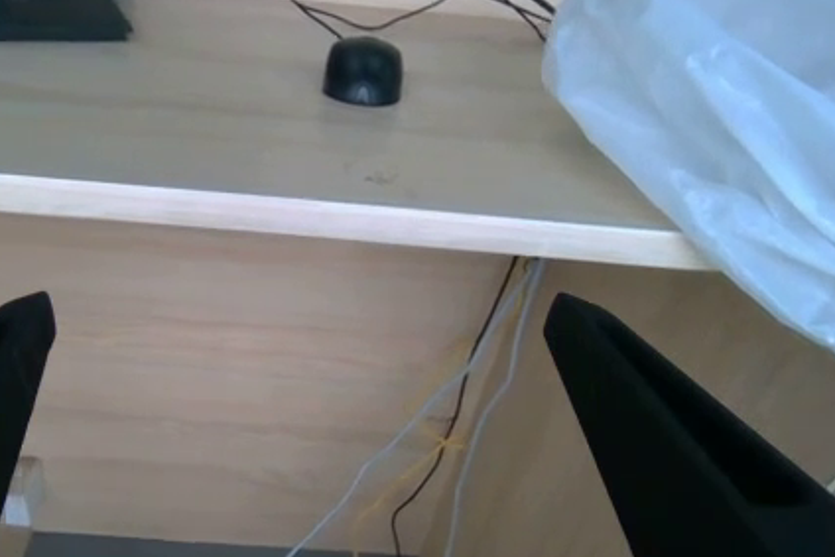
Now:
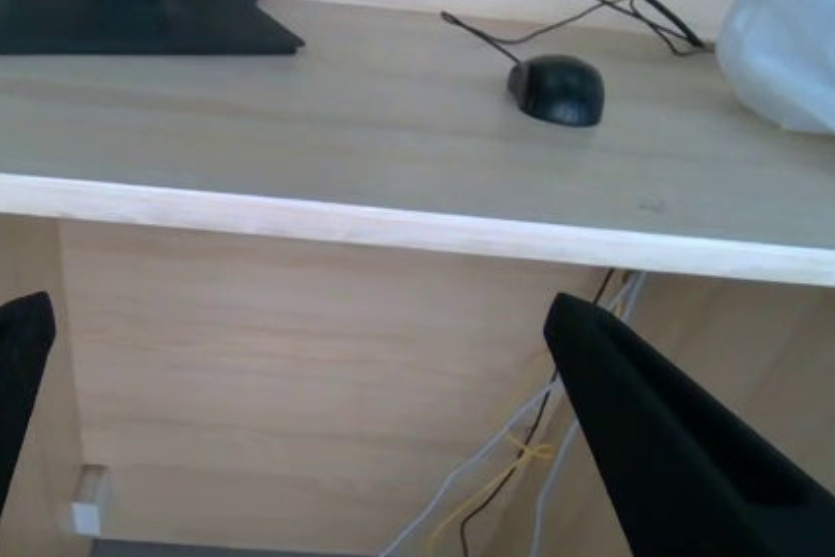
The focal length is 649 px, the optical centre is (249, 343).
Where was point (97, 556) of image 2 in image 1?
[34, 548]
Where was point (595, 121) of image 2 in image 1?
[392, 102]
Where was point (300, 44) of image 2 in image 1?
[129, 30]
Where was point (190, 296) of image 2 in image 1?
[99, 287]
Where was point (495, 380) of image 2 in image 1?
[412, 371]
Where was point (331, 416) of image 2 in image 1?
[253, 407]
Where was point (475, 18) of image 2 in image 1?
[348, 8]
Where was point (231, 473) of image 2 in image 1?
[160, 465]
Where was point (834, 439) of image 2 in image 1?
hidden
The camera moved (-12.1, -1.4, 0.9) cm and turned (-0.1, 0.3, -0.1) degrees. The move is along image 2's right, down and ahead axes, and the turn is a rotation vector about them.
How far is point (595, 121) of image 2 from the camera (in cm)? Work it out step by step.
Match in image 1: (392, 102)
Lens distortion: small
Corrected for the turn = (392, 102) rotated by (0.1, -0.3, 0.1) degrees = (389, 101)
Parallax in x = 389 − 595 = -206 px
Pixels from centre = 389 − 249 = 140 px
Depth = (focal length × move right − pixels from centre × move ahead) / parallax = (649 × (-12.1) − 140 × 0.9) / (-206) = (-7852.9 − 126) / (-206) = -7978.9 / (-206) = 38.7 cm
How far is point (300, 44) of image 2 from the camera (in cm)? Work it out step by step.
Match in image 1: (129, 30)
Lens distortion: small
Corrected for the turn = (129, 30) rotated by (0.1, -0.3, 0.1) degrees = (126, 28)
Parallax in x = 126 − 300 = -174 px
Pixels from centre = 126 − 249 = -123 px
Depth = (focal length × move right − pixels from centre × move ahead) / parallax = (649 × (-12.1) − (-123) × 0.9) / (-174) = (-7852.9 − (-110.7)) / (-174) = -7742.2 / (-174) = 44.5 cm
